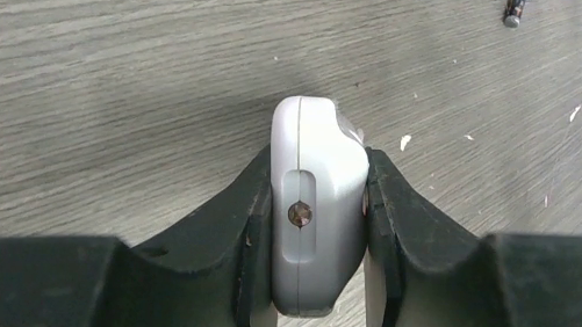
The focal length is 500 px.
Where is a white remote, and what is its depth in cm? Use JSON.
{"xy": [320, 162], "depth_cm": 10.5}
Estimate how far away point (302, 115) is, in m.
0.109
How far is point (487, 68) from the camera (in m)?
0.338
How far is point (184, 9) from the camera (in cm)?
19.2
